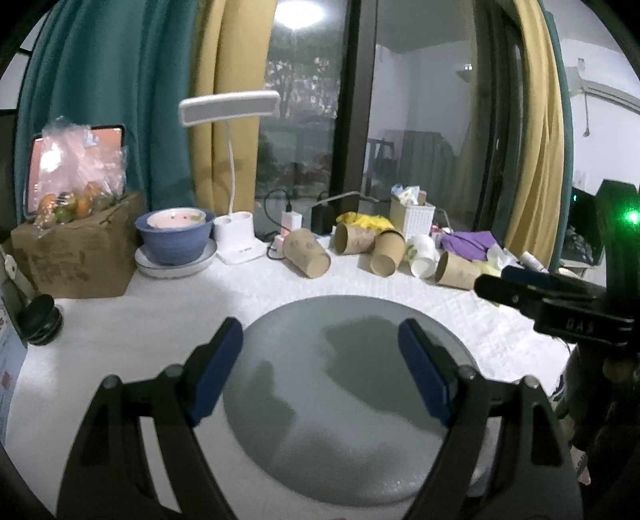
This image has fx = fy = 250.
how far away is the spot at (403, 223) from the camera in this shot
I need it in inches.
I'd estimate 24.1 in.
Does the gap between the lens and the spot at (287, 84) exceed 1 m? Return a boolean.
False
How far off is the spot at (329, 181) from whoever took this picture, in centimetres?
About 72.2 cm.
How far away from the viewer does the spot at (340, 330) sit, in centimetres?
Its depth is about 32.4 cm.
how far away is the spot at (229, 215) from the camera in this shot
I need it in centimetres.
It's roughly 50.2 cm from the lens.
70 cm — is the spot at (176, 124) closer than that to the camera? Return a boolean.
True
